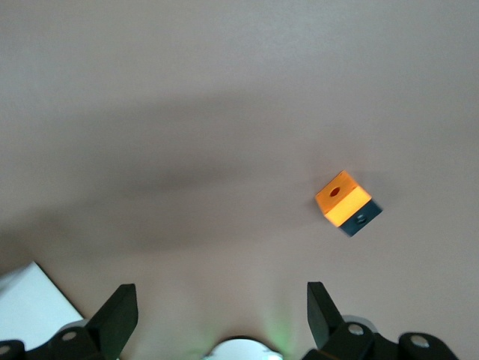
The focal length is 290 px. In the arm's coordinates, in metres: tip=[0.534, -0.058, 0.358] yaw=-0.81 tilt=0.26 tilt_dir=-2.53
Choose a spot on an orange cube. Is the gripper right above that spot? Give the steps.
Orange cube: at (343, 199)
Spot straight below the gripper: (240, 139)
Offset right in the image ≈ 0.164 m
Offset up in the image ≈ -0.080 m
Image right, in the arm's axes = (cos(yaw), sin(yaw)) = (cos(-0.81), sin(-0.81)) = (0.689, -0.724)
Image up, in the arm's axes = (-sin(yaw), cos(yaw)) = (0.724, 0.689)
Move = offset right × image right + offset up × image up = 0.164 × (0.689, -0.724) + (-0.080) × (0.724, 0.689) = (0.055, -0.174) m
New position = tip + move = (0.534, -0.058) + (0.055, -0.174) = (0.589, -0.232) m
Distance to move = √(0.055² + (-0.174)²) = 0.182 m
Lined up (within 0.02 m)? 0.182 ≥ 0.02, so no
